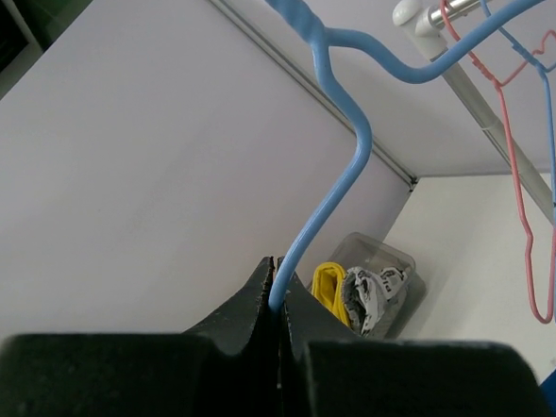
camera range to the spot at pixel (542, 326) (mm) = 571
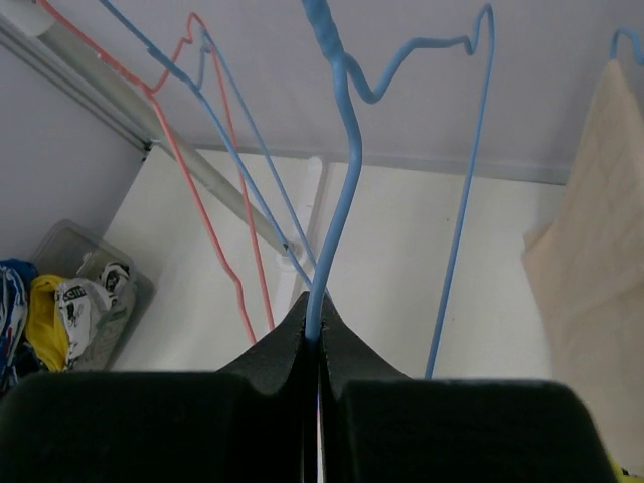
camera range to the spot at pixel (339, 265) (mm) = 615
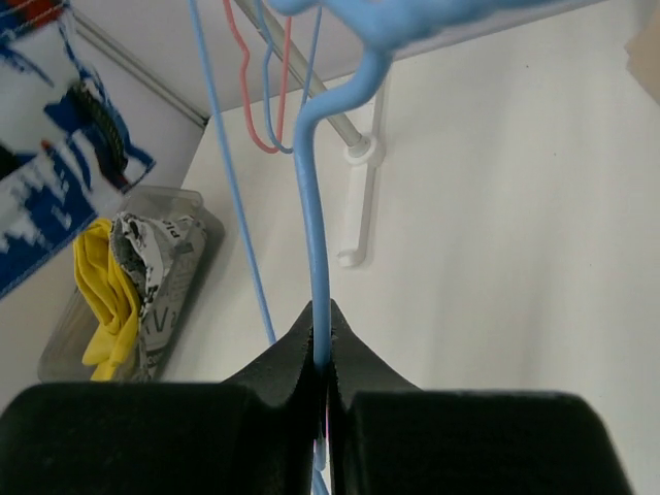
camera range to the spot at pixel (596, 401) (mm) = 341
